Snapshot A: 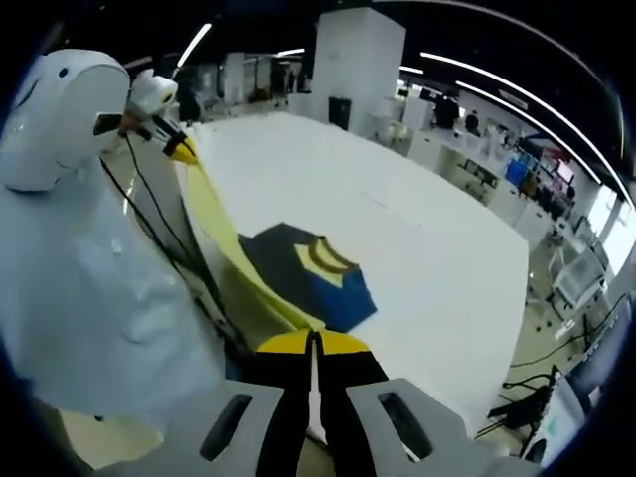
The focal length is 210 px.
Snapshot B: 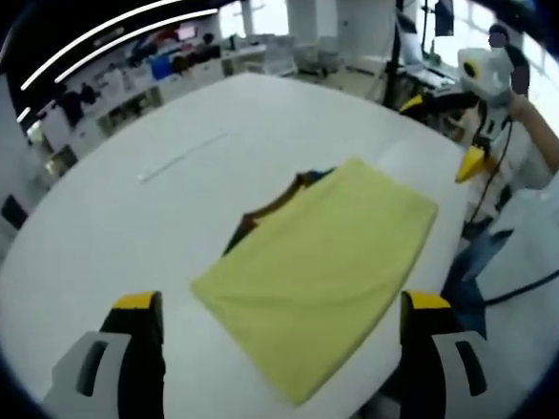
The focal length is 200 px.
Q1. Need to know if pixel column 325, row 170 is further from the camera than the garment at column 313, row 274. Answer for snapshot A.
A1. Yes.

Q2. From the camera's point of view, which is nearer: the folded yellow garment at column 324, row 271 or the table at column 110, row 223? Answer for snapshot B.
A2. The folded yellow garment.

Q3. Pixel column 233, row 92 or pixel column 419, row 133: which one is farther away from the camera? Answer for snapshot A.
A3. Pixel column 233, row 92.

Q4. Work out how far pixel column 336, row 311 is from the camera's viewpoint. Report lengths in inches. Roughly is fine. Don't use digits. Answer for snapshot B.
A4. Eight inches.

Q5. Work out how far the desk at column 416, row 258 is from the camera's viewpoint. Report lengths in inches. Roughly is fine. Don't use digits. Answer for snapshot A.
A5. Twenty inches.

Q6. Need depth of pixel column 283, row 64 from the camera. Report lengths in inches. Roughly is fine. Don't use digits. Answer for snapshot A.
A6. One hundred fifty-one inches.

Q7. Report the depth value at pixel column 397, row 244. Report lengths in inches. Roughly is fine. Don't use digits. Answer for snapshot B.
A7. Ten inches.

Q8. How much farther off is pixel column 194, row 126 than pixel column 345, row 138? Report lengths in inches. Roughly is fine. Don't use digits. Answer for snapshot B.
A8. Five inches.

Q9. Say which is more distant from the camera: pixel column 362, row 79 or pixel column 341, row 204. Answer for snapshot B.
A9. Pixel column 362, row 79.

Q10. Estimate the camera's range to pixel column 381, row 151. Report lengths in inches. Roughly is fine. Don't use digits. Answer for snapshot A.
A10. Forty-six inches.

